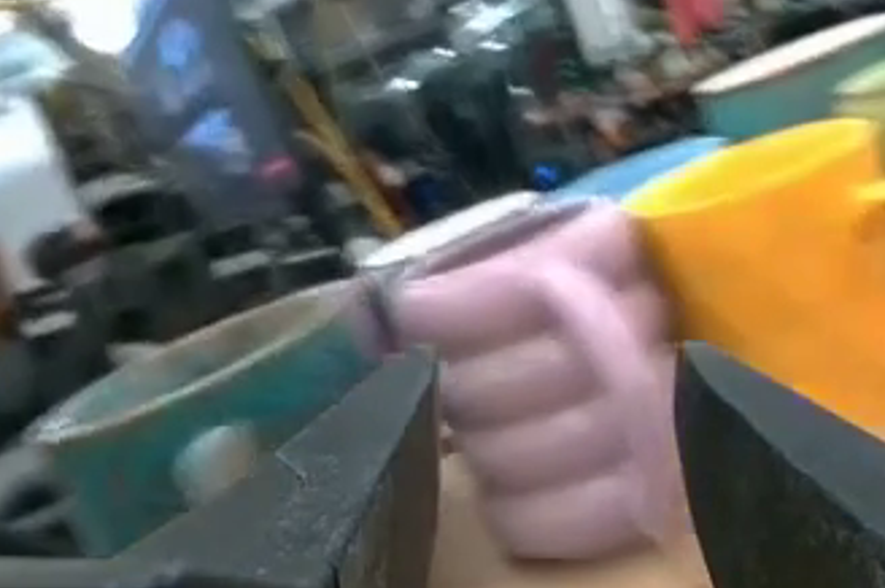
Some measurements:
> Along the approach direction, how far is the lavender mug at <546, 384> past the fingertips (centimetres)?
13.7
> Seen from my wrist camera, is the lavender mug at <546, 384> above or below my line, and how far (centimetres)? Count down as positive.
8.3
